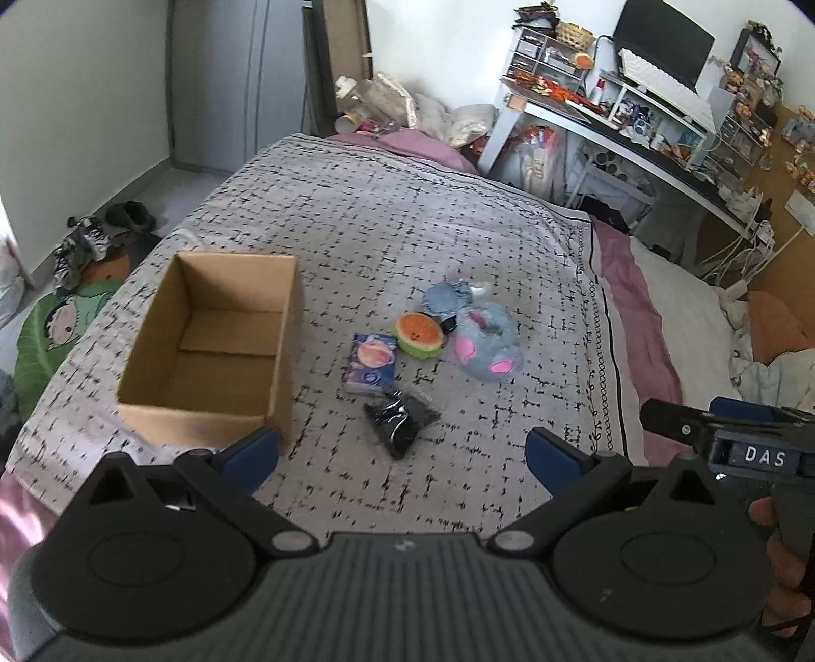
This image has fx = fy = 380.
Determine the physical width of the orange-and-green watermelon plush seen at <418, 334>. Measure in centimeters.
6
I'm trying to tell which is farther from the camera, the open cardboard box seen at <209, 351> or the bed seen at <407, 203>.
bed
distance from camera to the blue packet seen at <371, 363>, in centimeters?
41
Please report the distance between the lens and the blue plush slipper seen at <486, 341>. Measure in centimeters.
41
